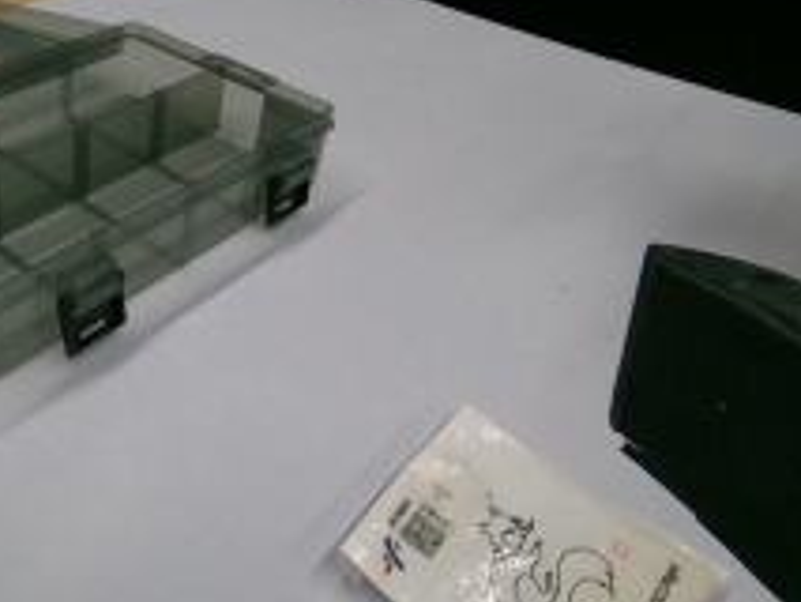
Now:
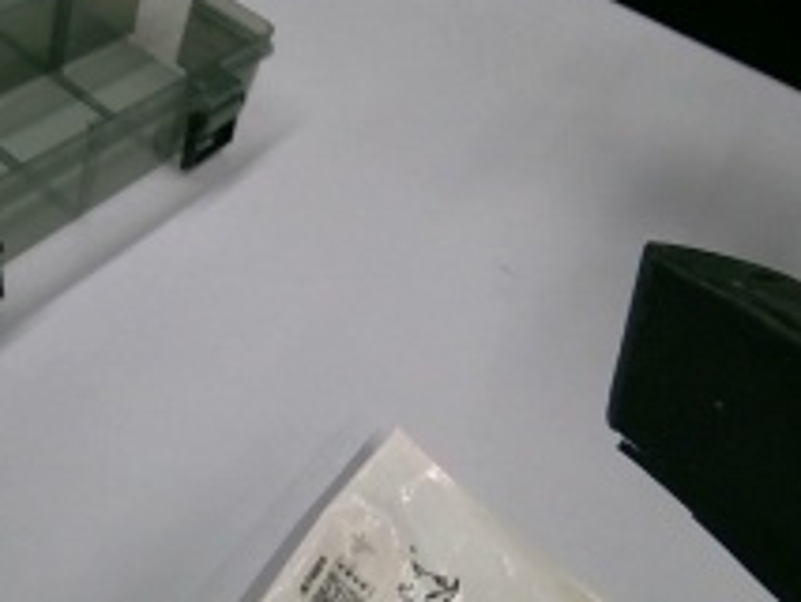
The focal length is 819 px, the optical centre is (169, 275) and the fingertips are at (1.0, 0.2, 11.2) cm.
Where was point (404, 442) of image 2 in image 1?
[475, 414]
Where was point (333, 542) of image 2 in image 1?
[416, 489]
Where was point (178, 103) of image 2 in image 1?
[257, 167]
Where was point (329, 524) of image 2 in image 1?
[410, 476]
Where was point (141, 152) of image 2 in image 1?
[230, 216]
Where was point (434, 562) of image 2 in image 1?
[509, 506]
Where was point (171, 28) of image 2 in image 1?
[249, 123]
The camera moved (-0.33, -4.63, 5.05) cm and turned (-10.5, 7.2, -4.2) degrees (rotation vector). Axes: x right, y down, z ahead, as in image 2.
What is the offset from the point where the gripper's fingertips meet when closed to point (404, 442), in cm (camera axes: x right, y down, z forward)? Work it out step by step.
Match in image 1: (475, 414)
Lens distortion: small
Without the rotation = (475, 414) rotated by (10.5, -7.2, 4.2) degrees = (354, 277)
Parallax in y = 277 - 442 = -165 px
Pixels from centre = 277 - 275 = 2 px
Depth = (focal length · move down - pixels from centre · move ahead) / parallax = (819 · (-4.63) - 2 · 5.05) / (-165) = (-3791.97 - 10.1) / (-165) = -3802.07 / (-165) = 23.0 cm
Right of the camera = (x - centre x) · depth / focal length = (404 - 169) · 23.0 / 819 = 6.6 cm
Down from the camera = (y - centre y) · depth / focal length = (442 - 275) · 23.0 / 819 = 4.7 cm
Offset = (right, down, depth) - fingertips = (6.6, 4.7, 23.0) - (1.0, 0.2, 11.2) = (5.6, 4.5, 11.8) cm
Between the fingers? no
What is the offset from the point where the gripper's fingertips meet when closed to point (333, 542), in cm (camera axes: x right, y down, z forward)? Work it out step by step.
Match in image 1: (416, 489)
Lens distortion: small
Without the rotation = (416, 489) rotated by (10.5, -7.2, 4.2) degrees = (291, 343)
Parallax in y = 343 - 542 = -199 px
Pixels from centre = 343 - 275 = 68 px
Depth = (focal length · move down - pixels from centre · move ahead) / parallax = (819 · (-4.63) - 68 · 5.05) / (-199) = (-3791.97 - 343.4) / (-199) = -4135.37 / (-199) = 20.8 cm
Right of the camera = (x - centre x) · depth / focal length = (333 - 169) · 20.8 / 819 = 4.2 cm
Down from the camera = (y - centre y) · depth / focal length = (542 - 275) · 20.8 / 819 = 6.8 cm
Offset = (right, down, depth) - fingertips = (4.2, 6.8, 20.8) - (1.0, 0.2, 11.2) = (3.2, 6.6, 9.6) cm
Between the fingers? no
